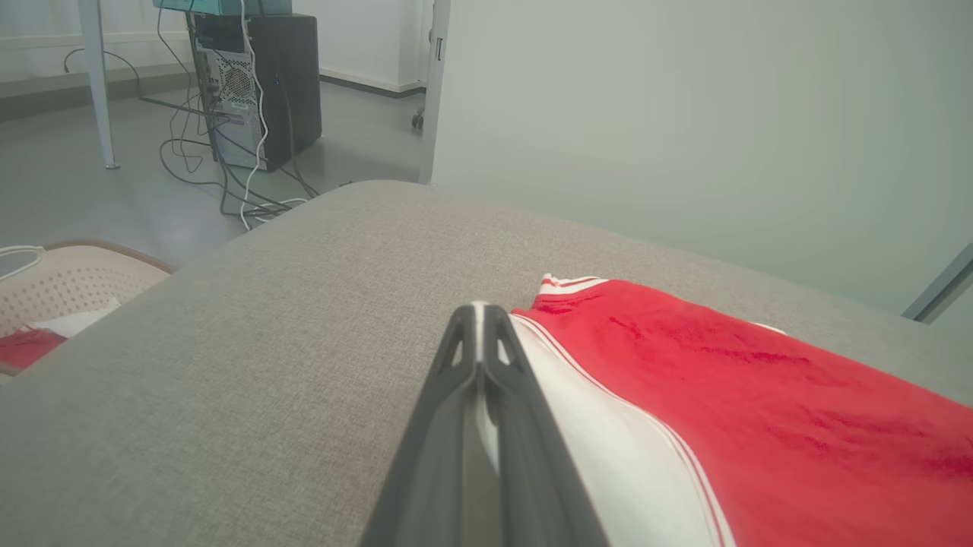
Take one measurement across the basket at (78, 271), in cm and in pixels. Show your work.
Physical span: about 11.9 cm
Edge pixels: (70, 242), (89, 310)
Apparent span = sqrt((89 - 70)^2 + (310 - 242)^2) = 71 px
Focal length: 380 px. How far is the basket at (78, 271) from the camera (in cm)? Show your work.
Depth = focal length * physical span / apparent span = 380 * 11.9 / 71 = 63.7 cm
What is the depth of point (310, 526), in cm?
15.0
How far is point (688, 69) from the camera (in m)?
0.564
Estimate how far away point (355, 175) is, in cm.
144.4
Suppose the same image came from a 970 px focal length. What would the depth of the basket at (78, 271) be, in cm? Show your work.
Depth = focal length * physical span / apparent span = 970 * 11.9 / 71 = 162.6 cm
